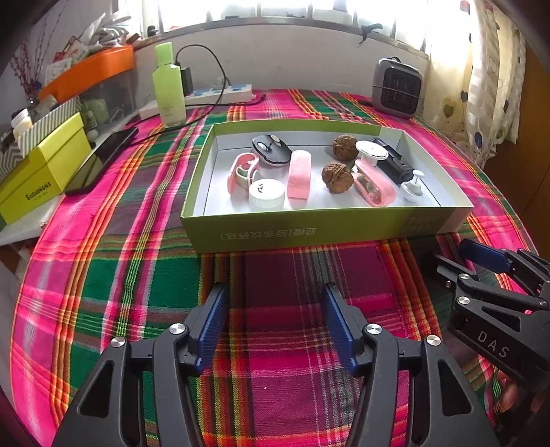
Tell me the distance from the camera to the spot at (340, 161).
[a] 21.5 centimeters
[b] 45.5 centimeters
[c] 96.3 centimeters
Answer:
a
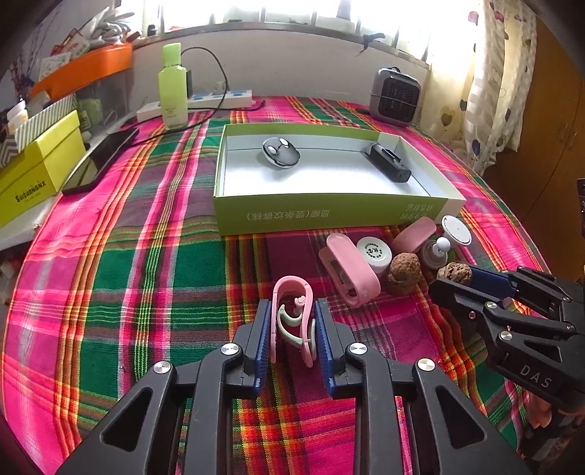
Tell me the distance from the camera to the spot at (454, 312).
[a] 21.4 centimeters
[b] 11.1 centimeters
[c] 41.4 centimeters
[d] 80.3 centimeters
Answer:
b
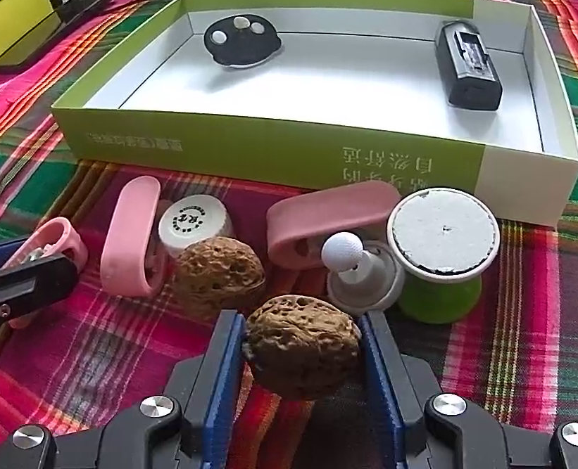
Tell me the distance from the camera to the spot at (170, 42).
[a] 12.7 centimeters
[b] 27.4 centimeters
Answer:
b
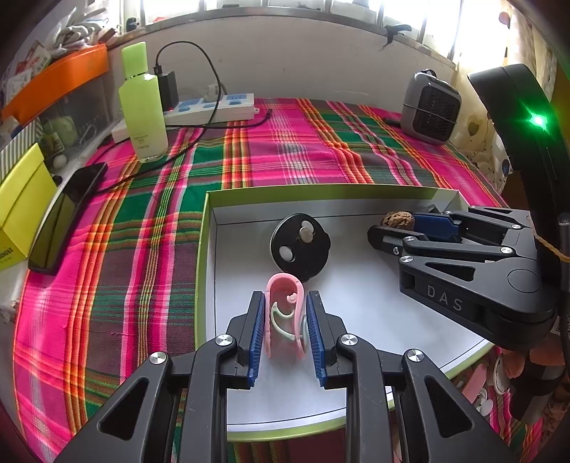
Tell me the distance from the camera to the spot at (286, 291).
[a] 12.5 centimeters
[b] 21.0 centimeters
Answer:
a
